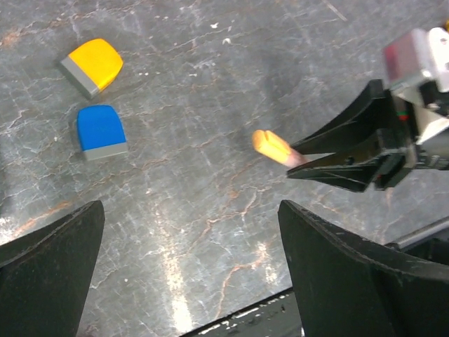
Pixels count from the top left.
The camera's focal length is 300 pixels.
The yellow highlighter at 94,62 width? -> 0.055 m
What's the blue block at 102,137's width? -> 0.042 m
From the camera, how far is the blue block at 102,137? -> 0.293 m
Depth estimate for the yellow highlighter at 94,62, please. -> 0.297 m
